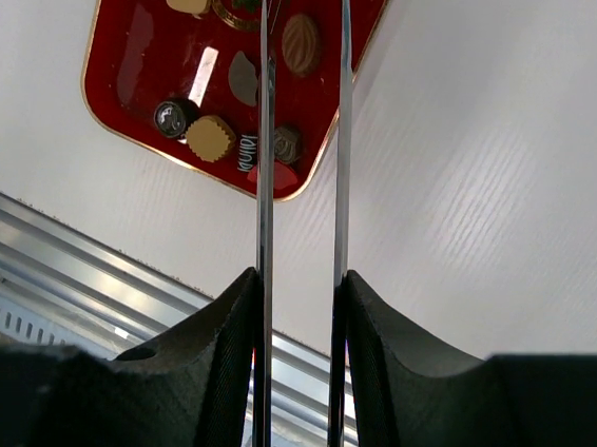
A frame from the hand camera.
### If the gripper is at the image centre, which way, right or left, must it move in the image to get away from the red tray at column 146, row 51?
right

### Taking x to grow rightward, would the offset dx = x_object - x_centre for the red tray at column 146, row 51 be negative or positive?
negative

